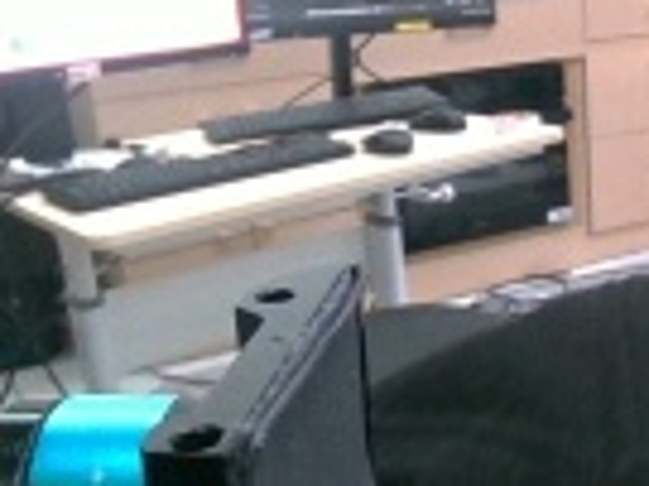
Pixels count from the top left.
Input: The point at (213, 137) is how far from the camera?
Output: 1779 millimetres
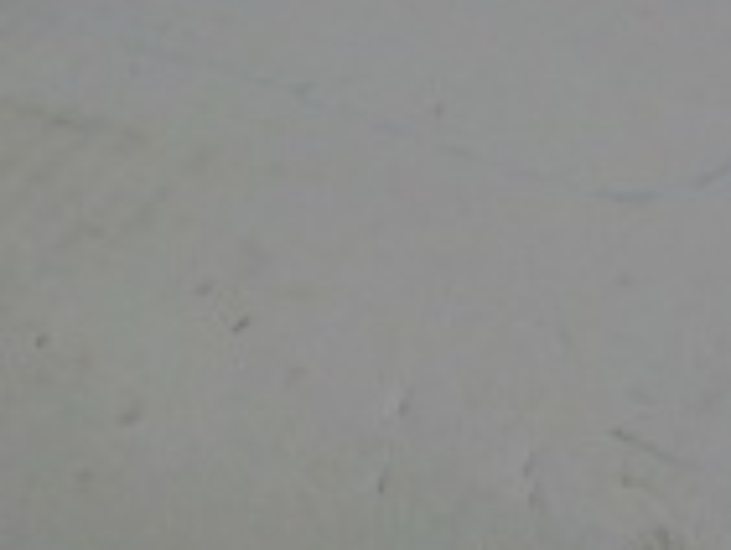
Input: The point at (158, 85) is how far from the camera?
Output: 313 millimetres
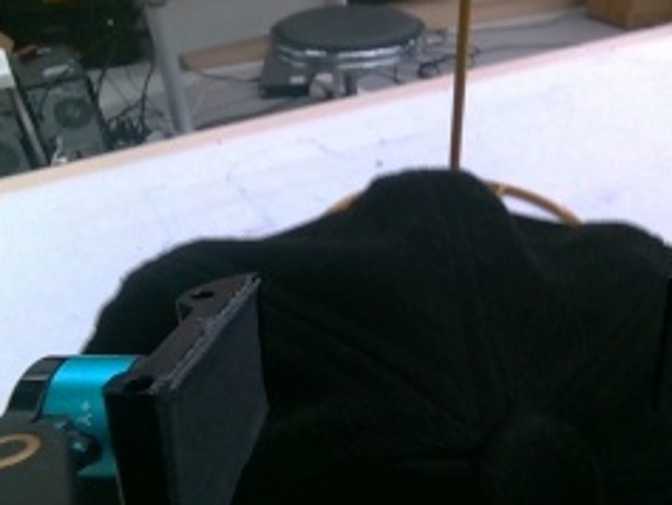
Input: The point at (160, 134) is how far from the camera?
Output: 1986 millimetres
